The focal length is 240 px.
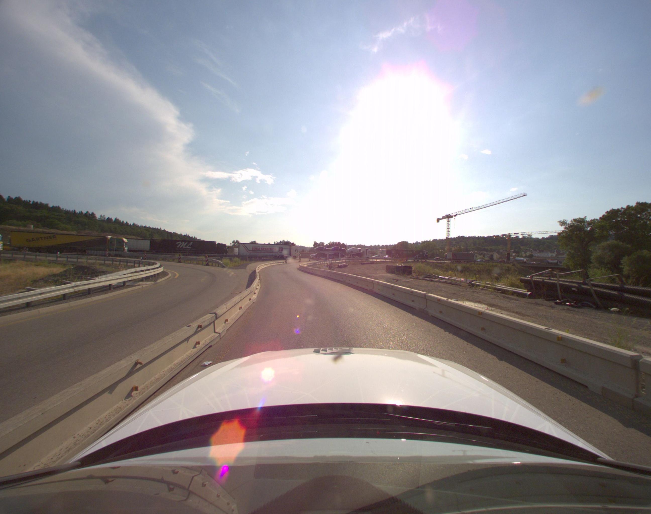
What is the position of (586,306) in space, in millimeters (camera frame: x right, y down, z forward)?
(11129, 2190, 10553)

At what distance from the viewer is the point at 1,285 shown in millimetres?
13198

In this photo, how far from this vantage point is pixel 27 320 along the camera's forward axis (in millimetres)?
6306

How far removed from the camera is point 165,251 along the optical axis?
5614 centimetres

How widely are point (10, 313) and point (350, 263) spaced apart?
59549mm

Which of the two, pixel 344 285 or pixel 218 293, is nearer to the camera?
pixel 218 293

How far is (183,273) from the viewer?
21.8 m

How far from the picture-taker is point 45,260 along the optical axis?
32.6m

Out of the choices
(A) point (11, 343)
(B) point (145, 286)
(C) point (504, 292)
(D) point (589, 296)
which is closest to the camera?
(A) point (11, 343)

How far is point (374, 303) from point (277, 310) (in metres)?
3.00

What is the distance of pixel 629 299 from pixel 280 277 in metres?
17.4

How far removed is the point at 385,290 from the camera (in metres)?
9.04

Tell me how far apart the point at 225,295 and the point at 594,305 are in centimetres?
1543

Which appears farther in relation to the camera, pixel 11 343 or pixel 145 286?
pixel 145 286

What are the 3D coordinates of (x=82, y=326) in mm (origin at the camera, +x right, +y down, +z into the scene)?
(-5835, 1639, 5732)

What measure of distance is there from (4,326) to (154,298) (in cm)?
388

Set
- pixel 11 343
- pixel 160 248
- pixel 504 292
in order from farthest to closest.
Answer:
pixel 160 248, pixel 504 292, pixel 11 343

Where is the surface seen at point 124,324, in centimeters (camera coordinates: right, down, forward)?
(-488, 161, 579)

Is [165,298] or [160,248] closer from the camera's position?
[165,298]

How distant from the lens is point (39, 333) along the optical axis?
16.8 feet

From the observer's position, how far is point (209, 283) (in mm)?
14697

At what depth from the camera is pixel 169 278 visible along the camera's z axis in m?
17.8

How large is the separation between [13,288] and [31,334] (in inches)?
405
